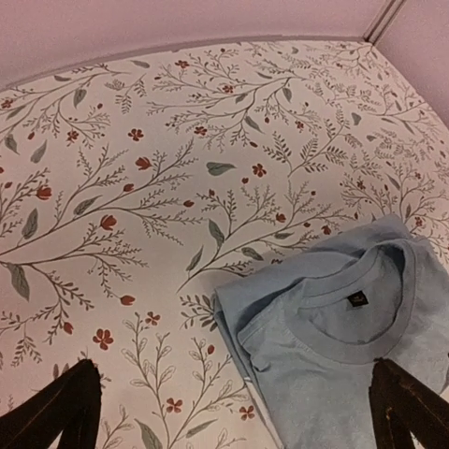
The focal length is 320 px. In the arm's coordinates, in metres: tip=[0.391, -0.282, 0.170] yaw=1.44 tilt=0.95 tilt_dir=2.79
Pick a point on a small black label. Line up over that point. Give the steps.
Small black label: at (359, 299)
Going straight down, the gripper lands at: (176, 373)
Error right in the picture ≈ 0.165 m
Error up in the picture ≈ 0.065 m
Picture right, in the arm's axes = (cos(yaw), sin(yaw)) = (cos(1.44), sin(1.44)) = (0.130, 0.991)
Picture up, in the arm's axes = (-sin(yaw), cos(yaw)) = (-0.991, 0.130)
Move = error right × picture right + error up × picture up = 0.165 × (0.130, 0.991) + 0.065 × (-0.991, 0.130) = (-0.043, 0.172) m
Target = tip + move = (0.391, -0.282) + (-0.043, 0.172) = (0.348, -0.110) m
Distance to move = √((-0.043)² + 0.172²) = 0.177 m
Already lined up (within 0.02 m)? 0.177 ≥ 0.02, so no
